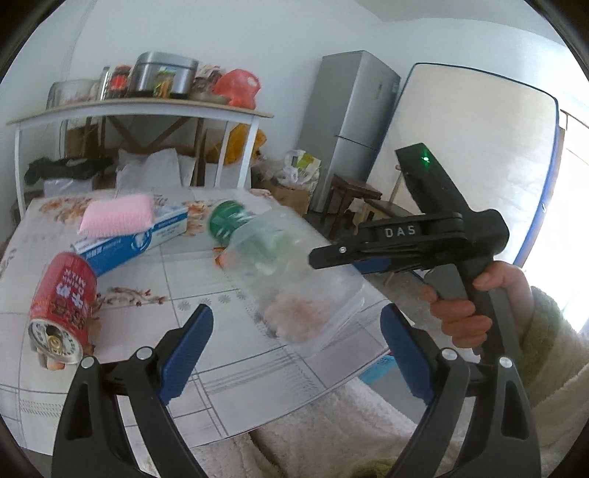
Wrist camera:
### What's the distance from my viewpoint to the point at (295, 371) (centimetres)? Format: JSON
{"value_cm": 19.0}

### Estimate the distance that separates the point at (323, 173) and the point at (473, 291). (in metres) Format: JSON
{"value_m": 1.948}

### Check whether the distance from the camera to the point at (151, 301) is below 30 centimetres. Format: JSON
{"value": true}

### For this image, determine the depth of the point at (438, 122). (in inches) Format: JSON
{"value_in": 53.8}

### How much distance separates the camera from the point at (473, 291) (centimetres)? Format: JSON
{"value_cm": 11.1}

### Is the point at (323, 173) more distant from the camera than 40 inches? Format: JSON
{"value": true}

